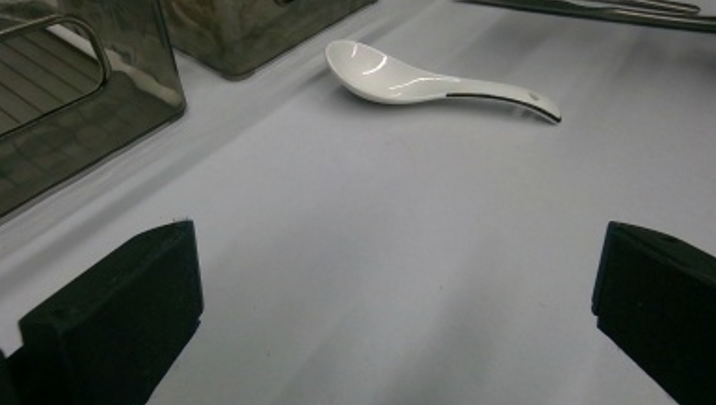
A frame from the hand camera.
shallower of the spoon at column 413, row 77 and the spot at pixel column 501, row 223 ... spot at pixel column 501, row 223
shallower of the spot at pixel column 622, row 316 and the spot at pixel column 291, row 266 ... spot at pixel column 622, row 316
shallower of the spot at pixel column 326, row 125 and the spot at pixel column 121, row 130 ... spot at pixel column 121, row 130
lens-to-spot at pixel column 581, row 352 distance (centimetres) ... 14
